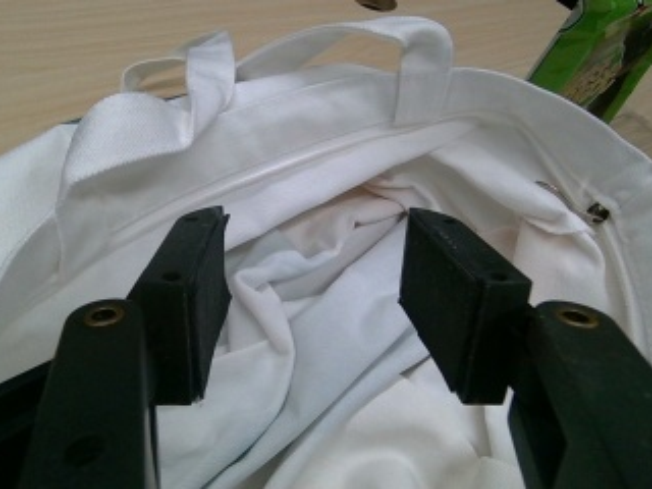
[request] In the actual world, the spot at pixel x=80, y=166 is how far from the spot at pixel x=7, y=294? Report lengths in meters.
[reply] 0.041 meters.
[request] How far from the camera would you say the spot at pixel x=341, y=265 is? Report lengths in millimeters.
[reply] 239 millimeters.
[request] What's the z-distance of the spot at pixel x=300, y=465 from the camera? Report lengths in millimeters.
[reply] 173 millimeters.
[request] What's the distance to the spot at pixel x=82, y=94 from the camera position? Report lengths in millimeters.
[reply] 288 millimeters.
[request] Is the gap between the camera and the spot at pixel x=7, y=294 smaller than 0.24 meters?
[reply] Yep.
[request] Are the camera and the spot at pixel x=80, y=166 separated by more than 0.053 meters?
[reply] Yep.
